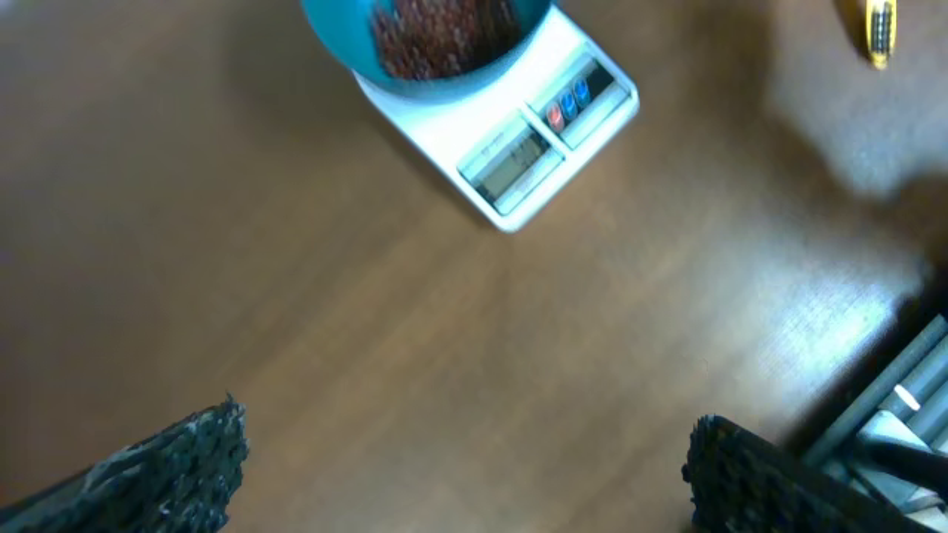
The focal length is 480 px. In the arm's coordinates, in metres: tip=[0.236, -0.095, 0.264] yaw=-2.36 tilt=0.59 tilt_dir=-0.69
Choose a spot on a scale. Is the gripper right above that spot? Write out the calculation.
Scale: at (511, 139)
Where the gripper would land: (497, 360)
Gap right in the picture ~ 0.010 m
Gap up in the picture ~ 0.166 m
Picture right, in the arm's axes = (cos(yaw), sin(yaw)) = (cos(-2.36), sin(-2.36)) = (-0.710, -0.704)
Picture up, in the arm's axes = (-sin(yaw), cos(yaw)) = (0.704, -0.710)
Move = gap right * picture right + gap up * picture up = 0.010 * (-0.710, -0.704) + 0.166 * (0.704, -0.710) = (0.110, -0.125) m
Target = tip + move = (0.236, -0.095) + (0.110, -0.125) = (0.346, -0.220) m
Distance to move = sqrt(0.110**2 + (-0.125)**2) = 0.167 m
Lined up (within 0.02 m)? 0.167 >= 0.02, so no
